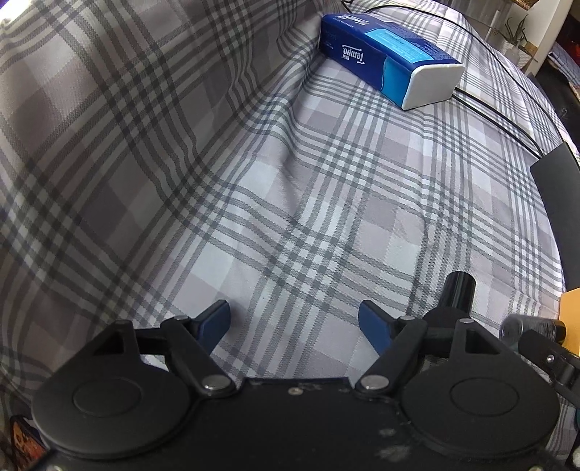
Operator: Which is further off, pixel (392, 425) or pixel (349, 240)?
(A) pixel (392, 425)
(B) pixel (349, 240)
Robot: B
Operator: Is pixel (421, 67) in excess of 0.5 m from the lens?
(A) No
(B) Yes
Robot: A
Operator: In this picture, how far from the camera is pixel (381, 136)?
(A) 0.056 m
(B) 0.115 m
(C) 0.477 m
(D) 0.234 m
Robot: D
Operator: I need to know which is nearer the camera, pixel (252, 322) or pixel (67, 253).
(A) pixel (67, 253)
(B) pixel (252, 322)
Robot: A
Operator: Estimate the distance between the camera and pixel (312, 341).
(A) 0.279 m
(B) 0.157 m
Robot: B
